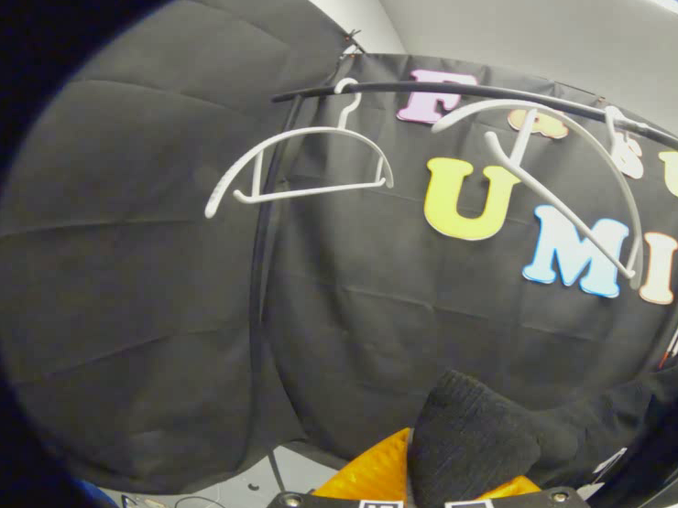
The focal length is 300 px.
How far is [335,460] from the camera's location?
1054 mm

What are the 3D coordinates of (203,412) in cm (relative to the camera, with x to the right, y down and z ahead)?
(-53.7, 59.9, 82.8)

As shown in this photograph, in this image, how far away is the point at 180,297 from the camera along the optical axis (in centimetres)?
79.9

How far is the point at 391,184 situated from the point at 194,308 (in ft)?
2.71

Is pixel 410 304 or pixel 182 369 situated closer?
pixel 182 369

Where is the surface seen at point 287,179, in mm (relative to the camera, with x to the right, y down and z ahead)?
(-223, -339, 1152)

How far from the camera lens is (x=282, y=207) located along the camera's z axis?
1.15 metres

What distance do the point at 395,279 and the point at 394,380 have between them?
0.45 m

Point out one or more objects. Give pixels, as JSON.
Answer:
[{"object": "black rail", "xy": [569, 108]}, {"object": "vertical black stand pole", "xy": [259, 268]}, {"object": "black knitted garment", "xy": [477, 437]}]

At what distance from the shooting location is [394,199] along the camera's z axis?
1030 millimetres

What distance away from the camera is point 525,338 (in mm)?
837

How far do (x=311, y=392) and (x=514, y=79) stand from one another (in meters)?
1.71

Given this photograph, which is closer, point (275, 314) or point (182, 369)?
point (182, 369)

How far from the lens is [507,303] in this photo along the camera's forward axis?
2.851 ft

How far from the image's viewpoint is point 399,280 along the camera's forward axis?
1.03 m

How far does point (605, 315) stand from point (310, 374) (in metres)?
1.22

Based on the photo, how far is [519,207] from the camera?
2.774 feet
